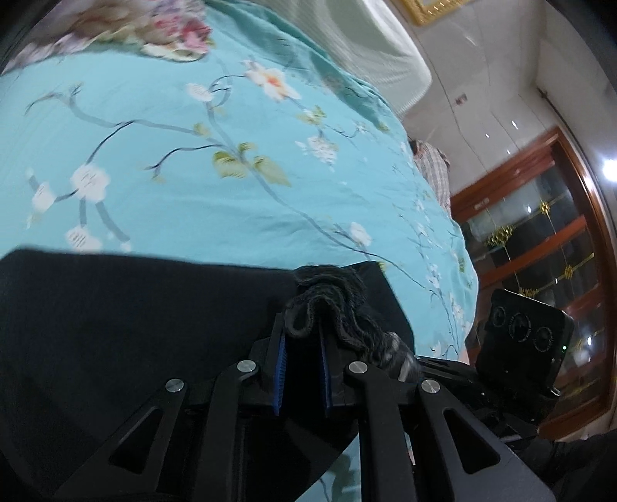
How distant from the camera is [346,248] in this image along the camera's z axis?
0.24 metres

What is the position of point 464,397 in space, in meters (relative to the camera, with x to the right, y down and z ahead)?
(0.139, 0.119, 0.144)

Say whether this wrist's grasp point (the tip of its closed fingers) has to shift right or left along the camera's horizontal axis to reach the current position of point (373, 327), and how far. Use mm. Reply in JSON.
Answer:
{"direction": "right", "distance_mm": 32}

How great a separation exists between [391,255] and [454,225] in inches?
21.38

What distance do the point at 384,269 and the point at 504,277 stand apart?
2.13 m

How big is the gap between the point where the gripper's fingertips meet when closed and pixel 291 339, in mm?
33

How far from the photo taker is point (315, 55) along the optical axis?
0.38m

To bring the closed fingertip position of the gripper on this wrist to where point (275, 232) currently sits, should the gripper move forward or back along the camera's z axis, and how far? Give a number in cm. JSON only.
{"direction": "forward", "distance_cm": 5.6}

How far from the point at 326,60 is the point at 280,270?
52.3cm

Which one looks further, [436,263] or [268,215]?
[436,263]

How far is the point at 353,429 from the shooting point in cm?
13.6

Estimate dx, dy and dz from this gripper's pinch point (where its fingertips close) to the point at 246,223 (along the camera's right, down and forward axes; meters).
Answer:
(-0.041, -0.062, 0.040)

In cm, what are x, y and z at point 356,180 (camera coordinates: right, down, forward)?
(7.7, -11.2, 32.1)

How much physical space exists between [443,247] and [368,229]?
0.972 feet

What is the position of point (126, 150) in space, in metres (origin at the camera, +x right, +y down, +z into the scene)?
(-0.123, -0.076, 0.119)

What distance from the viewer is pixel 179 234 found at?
13.1 centimetres

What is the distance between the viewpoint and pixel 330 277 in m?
0.12

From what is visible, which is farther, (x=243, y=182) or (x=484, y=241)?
(x=484, y=241)

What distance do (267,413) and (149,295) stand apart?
76 millimetres

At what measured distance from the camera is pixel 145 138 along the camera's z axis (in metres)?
0.13

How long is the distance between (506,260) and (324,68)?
83.83 inches

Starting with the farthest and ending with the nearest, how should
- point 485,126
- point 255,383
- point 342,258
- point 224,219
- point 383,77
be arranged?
point 485,126 → point 383,77 → point 342,258 → point 224,219 → point 255,383

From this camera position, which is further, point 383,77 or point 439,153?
point 439,153

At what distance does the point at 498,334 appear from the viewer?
0.14 m

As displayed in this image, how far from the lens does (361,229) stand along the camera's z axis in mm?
271

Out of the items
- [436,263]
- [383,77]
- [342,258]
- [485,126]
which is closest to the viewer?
[342,258]

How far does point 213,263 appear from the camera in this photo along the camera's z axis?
132mm
